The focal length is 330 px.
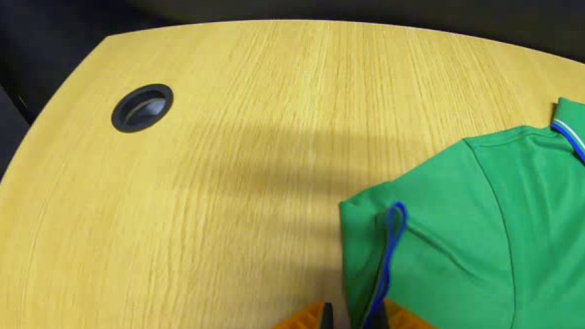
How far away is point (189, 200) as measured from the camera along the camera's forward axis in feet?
0.597

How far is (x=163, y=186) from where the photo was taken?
18.9cm

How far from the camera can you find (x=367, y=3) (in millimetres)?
278

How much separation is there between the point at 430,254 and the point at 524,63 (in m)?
0.261

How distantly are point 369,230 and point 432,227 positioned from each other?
35 millimetres

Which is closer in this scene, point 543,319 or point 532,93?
point 543,319

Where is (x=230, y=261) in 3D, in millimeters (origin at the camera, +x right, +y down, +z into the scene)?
(-34, 56, 157)

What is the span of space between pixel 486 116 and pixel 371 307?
18.0 centimetres

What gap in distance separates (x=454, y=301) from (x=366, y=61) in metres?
0.215

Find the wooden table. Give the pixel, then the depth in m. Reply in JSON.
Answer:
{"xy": [174, 234], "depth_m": 0.169}

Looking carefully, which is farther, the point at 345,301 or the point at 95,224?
the point at 95,224

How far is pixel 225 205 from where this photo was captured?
0.178 metres

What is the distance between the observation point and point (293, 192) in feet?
0.591

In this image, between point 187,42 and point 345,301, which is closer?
point 345,301

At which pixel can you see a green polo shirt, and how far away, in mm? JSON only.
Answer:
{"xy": [573, 264], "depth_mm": 127}

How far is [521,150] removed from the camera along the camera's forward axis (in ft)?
0.599

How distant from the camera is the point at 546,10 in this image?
0.220m

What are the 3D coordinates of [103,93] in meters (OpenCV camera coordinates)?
(-0.183, -0.076, 0.256)

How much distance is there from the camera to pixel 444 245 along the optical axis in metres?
0.148
